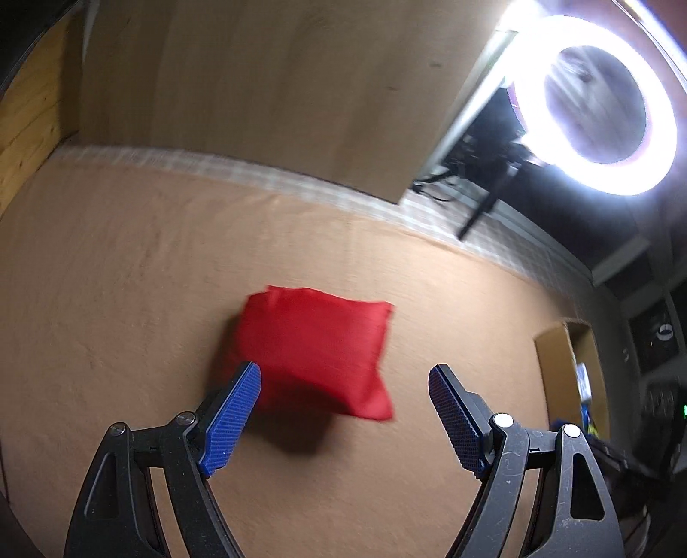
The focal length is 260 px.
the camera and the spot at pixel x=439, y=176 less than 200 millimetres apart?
no
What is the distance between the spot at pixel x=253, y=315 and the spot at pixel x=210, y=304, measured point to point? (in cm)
They're about 4.9 centimetres apart.
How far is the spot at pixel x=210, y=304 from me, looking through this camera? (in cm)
20.2 centimetres from the camera.
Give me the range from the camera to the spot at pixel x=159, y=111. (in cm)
Approximately 21.8 centimetres.
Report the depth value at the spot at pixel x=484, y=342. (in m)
The camera is 0.297 metres from the spot at pixel x=484, y=342.
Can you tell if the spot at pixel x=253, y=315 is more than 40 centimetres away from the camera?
no
